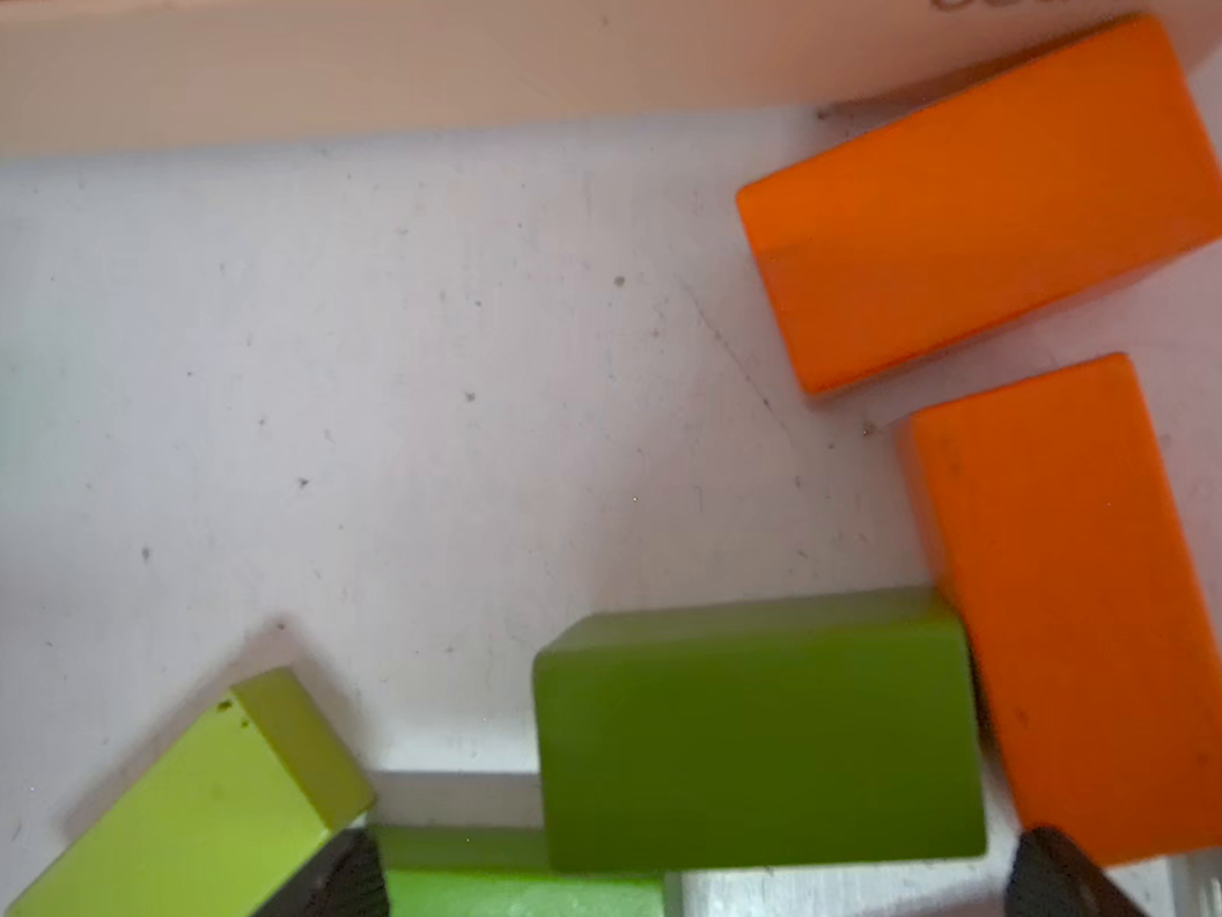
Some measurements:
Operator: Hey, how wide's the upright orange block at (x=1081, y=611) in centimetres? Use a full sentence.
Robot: The upright orange block at (x=1081, y=611) has a width of 3.0 cm.
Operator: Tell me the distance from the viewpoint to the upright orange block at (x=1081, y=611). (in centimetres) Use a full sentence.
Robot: The photo places the upright orange block at (x=1081, y=611) at a depth of 10.4 cm.
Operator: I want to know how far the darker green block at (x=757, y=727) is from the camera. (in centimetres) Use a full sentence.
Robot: The distance from the camera to the darker green block at (x=757, y=727) is 10.9 cm.
